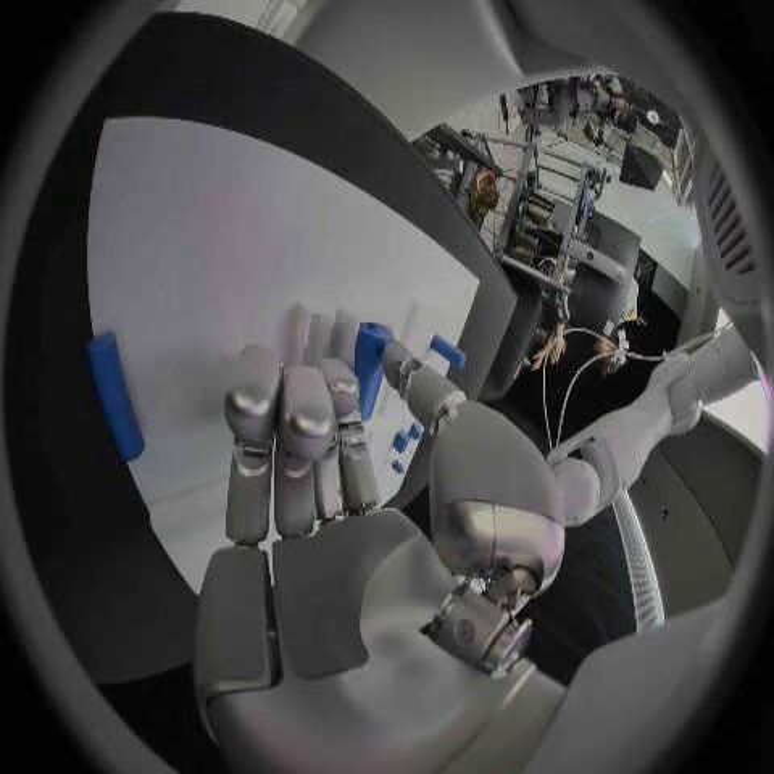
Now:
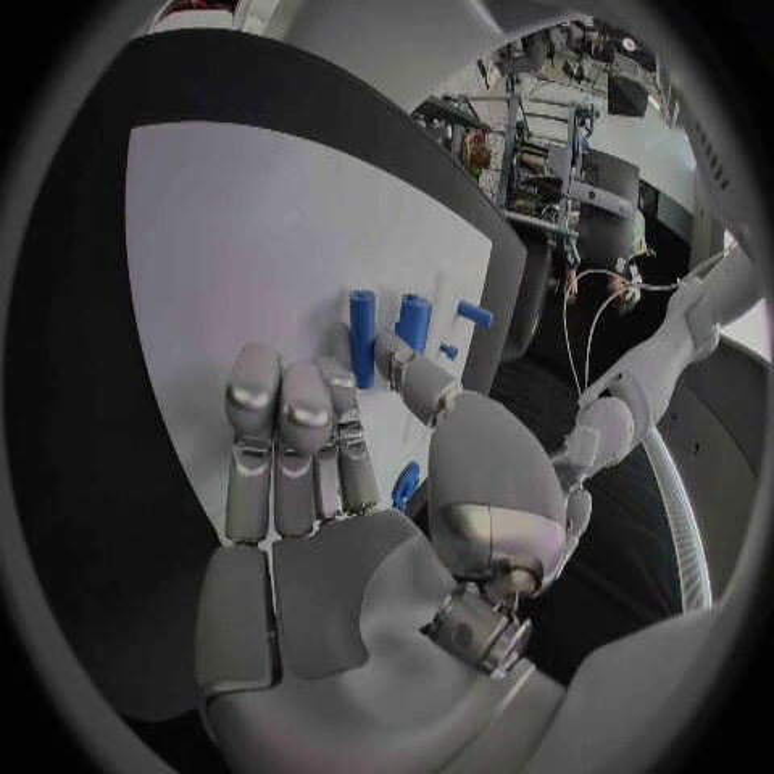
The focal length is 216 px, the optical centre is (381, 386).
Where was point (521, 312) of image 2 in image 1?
[505, 355]
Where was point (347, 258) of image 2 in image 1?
[312, 275]
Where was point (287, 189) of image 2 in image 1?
[255, 193]
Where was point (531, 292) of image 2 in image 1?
[517, 338]
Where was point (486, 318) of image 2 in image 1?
[459, 358]
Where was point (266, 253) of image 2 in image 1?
[225, 257]
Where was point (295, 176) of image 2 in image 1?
[266, 181]
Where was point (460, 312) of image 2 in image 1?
[433, 346]
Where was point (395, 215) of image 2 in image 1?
[373, 238]
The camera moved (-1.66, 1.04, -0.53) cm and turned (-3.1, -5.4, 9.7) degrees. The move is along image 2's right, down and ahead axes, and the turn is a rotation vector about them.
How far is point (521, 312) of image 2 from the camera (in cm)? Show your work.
Same point in image 1: (505, 355)
Lens distortion: too large to triangulate
Depth by eye ≈ 117.5 cm
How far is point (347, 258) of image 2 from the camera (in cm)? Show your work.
Same point in image 1: (312, 275)
Lens distortion: too large to triangulate
Depth by eye ≈ 11.8 cm
